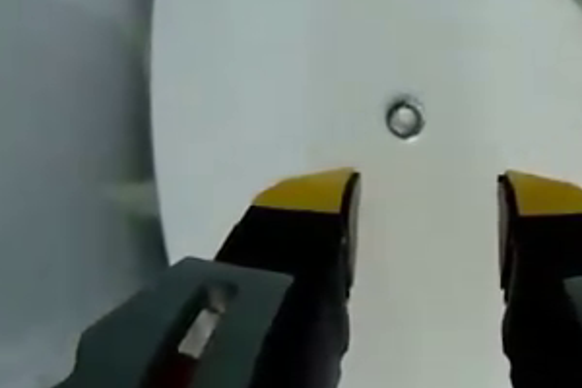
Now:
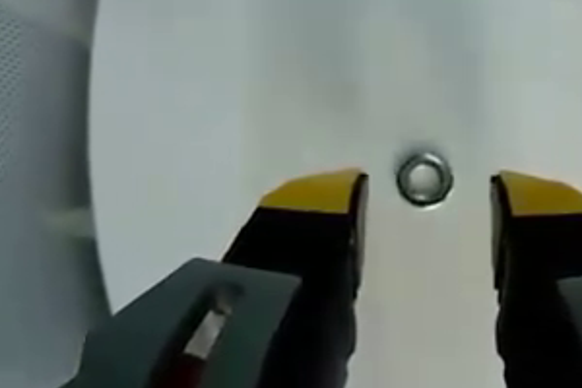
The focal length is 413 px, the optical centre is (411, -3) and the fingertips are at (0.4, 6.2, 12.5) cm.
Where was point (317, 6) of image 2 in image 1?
[326, 0]
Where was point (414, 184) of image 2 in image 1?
[398, 121]
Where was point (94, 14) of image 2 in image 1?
[150, 14]
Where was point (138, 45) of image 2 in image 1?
[191, 36]
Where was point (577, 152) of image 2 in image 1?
[520, 110]
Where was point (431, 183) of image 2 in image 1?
[411, 120]
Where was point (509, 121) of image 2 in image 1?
[467, 81]
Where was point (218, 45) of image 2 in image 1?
[254, 33]
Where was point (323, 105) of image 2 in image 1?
[330, 85]
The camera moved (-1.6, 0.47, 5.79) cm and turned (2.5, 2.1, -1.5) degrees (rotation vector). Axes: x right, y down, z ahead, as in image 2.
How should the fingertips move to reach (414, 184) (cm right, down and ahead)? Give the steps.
Same point in image 1: (398, 121)
Lens distortion: too large to triangulate
Depth ≈ 13.3 cm
Right of the camera ≈ 0.1 cm
Down from the camera ≈ 6.5 cm
From the fingertips = (right, down, depth) − fingertips = (0.1, 6.5, 13.3) − (0.4, 6.2, 12.5) = (-0.3, 0.3, 0.8) cm
Would the fingertips close on that exact spot? maybe
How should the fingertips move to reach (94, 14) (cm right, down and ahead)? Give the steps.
Same point in image 1: (150, 14)
Lens distortion: too large to triangulate
Depth ≈ 17.3 cm
Right of the camera ≈ -17.0 cm
Down from the camera ≈ 0.9 cm
From the fingertips = (right, down, depth) − fingertips = (-17.0, 0.9, 17.3) − (0.4, 6.2, 12.5) = (-17.4, -5.3, 4.8) cm
Would the fingertips close on that exact spot? no
